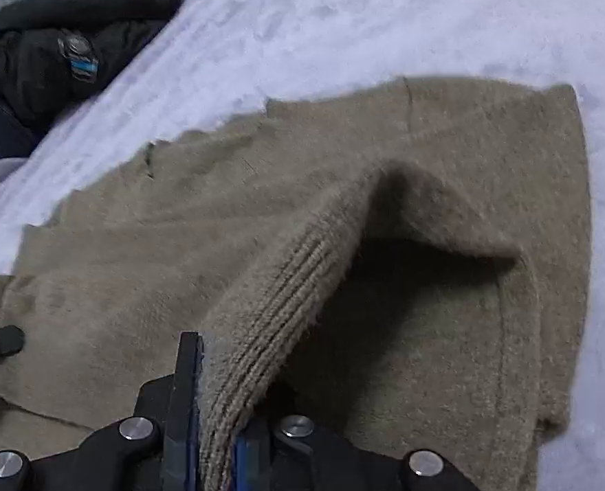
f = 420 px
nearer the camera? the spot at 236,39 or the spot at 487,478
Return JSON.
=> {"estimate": "spot at 487,478"}
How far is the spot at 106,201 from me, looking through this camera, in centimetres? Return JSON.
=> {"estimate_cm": 33.1}
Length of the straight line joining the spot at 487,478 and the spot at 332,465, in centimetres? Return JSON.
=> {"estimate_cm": 6.3}
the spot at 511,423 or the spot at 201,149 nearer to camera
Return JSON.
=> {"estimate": "spot at 511,423"}
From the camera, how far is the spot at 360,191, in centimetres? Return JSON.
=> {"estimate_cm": 11.7}
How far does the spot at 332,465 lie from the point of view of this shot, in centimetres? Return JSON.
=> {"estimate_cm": 7.0}
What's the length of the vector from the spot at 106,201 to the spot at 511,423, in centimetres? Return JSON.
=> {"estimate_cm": 33.4}
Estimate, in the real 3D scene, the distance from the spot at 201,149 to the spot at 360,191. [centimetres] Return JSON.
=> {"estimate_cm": 20.7}
